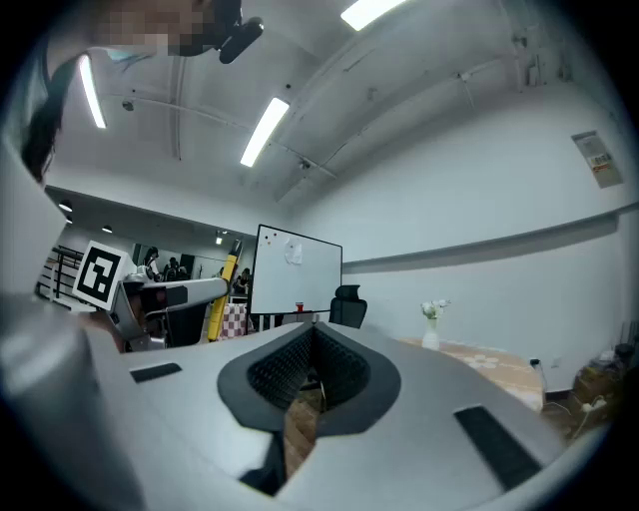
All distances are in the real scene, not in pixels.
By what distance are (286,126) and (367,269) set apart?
233.8 cm

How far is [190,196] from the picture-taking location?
2.38 meters

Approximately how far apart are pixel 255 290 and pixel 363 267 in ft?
4.56

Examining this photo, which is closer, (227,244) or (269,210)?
(269,210)

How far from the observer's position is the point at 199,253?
173.02 inches

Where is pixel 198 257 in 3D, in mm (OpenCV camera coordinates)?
(-4021, 228, 4353)

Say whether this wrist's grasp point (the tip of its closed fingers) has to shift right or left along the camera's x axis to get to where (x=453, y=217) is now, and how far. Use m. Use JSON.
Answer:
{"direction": "right", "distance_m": 1.267}

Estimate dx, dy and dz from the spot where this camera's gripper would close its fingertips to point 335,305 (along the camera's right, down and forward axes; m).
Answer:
(0.227, 0.568, 1.540)

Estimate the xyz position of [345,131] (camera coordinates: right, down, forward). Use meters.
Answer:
(0.433, -1.775, 1.859)

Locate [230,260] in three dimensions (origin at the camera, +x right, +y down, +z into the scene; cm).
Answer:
(-12.1, 1.4, 19.3)

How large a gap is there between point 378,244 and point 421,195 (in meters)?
0.73

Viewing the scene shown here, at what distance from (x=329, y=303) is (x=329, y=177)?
7.278ft

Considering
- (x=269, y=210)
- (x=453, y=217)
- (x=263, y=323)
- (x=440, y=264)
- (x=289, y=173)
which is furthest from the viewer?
(x=269, y=210)

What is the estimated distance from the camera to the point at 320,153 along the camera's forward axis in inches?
91.21

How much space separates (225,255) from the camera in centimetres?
497.7

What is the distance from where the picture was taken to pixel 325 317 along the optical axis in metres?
2.31

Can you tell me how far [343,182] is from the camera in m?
2.40

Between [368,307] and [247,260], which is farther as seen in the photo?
[247,260]

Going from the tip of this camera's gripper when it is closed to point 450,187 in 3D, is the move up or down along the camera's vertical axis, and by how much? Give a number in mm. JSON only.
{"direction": "up", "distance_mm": 679}

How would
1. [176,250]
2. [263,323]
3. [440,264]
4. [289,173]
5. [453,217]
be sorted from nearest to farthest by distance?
[453,217], [440,264], [263,323], [289,173], [176,250]

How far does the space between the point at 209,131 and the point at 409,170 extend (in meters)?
3.12

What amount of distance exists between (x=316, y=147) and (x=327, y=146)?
20.1 centimetres

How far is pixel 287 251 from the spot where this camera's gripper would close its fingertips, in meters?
1.54

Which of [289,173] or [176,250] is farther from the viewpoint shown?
[176,250]

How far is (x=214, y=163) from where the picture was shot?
253.6 centimetres

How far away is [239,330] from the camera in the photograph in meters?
1.55

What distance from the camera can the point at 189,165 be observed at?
2.36m
